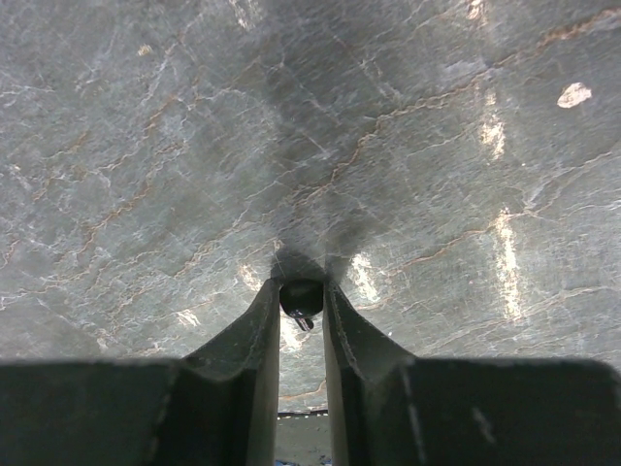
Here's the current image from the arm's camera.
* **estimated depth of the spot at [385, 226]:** 12.9 centimeters
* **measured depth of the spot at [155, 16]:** 9.5 centimeters
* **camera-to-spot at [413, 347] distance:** 16.9 centimeters
